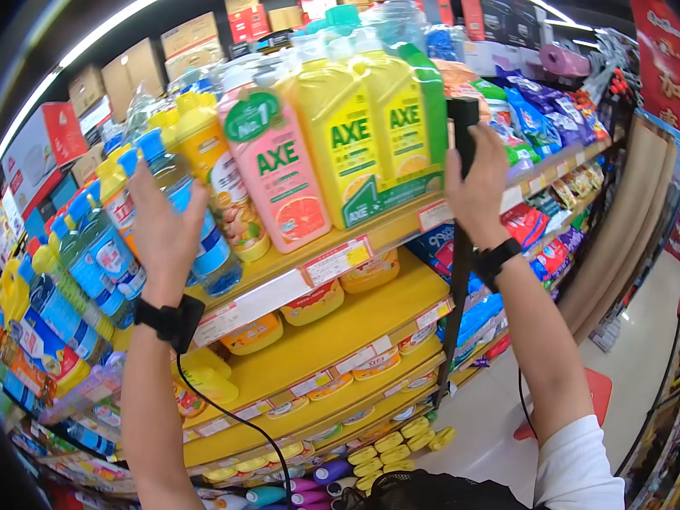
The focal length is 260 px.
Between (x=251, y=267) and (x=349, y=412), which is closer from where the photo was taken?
(x=251, y=267)

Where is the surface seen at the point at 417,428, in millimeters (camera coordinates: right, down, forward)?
(380, 889, 1076)

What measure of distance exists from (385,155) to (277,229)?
165 millimetres

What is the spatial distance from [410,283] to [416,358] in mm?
281

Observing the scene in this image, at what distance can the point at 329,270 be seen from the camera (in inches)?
13.59

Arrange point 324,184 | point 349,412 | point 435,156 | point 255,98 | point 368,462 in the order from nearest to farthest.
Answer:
1. point 255,98
2. point 324,184
3. point 435,156
4. point 349,412
5. point 368,462

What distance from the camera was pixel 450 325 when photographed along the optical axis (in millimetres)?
643

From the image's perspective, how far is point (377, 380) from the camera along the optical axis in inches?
26.93

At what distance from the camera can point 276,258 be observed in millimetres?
356

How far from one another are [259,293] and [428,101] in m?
0.340

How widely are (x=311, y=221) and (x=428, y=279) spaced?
0.366m

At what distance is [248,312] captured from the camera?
0.327 meters

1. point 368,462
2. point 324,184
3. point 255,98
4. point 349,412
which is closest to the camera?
point 255,98

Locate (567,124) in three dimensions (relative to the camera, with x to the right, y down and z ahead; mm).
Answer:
(712, -435, 514)

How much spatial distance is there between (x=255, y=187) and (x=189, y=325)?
182 mm

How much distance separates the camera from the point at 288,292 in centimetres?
33.5

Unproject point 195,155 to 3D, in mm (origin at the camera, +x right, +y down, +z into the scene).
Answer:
(-171, -116, 255)

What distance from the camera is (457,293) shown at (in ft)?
1.811

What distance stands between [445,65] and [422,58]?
0.659 ft

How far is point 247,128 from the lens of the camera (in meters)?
0.245

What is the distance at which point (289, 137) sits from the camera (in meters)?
0.269

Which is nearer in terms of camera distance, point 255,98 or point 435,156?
point 255,98
